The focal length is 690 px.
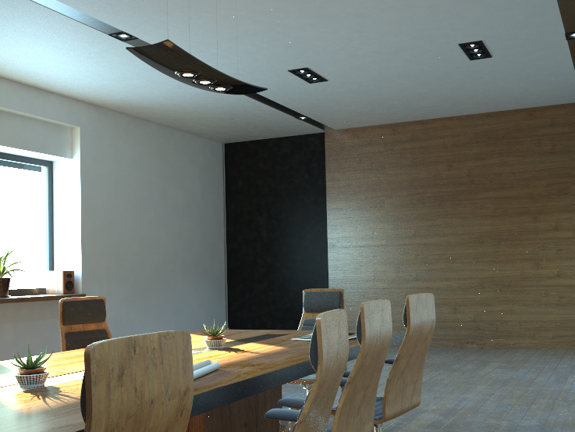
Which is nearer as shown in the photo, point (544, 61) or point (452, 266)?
point (544, 61)

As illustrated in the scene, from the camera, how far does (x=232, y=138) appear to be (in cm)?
1265

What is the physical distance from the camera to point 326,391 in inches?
101

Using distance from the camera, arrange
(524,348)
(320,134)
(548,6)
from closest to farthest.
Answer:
(548,6), (524,348), (320,134)

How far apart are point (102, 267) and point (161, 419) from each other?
8.47 metres

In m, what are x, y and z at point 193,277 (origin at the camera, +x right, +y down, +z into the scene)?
(-1.62, 1.06, 11.98)

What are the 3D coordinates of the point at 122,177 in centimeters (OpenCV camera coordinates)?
(-245, -57, 1051)

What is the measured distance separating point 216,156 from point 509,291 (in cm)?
577

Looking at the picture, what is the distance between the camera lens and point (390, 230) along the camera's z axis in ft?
37.5

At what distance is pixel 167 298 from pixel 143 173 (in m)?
2.05

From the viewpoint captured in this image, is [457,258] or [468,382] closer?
[468,382]

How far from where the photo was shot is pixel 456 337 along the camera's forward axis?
10.8 m

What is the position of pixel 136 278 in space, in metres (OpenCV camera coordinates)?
(-2.29, 0.95, 10.65)

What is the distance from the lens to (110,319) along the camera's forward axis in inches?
396

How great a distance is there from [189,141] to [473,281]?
5358mm

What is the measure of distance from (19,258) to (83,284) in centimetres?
87

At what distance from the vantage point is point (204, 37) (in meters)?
7.26

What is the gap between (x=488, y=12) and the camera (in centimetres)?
663

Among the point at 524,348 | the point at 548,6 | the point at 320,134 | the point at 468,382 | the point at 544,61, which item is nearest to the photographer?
the point at 548,6

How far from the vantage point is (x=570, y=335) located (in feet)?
33.0

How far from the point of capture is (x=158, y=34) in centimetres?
718

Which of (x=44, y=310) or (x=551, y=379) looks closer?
(x=551, y=379)

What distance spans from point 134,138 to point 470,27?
5701 mm
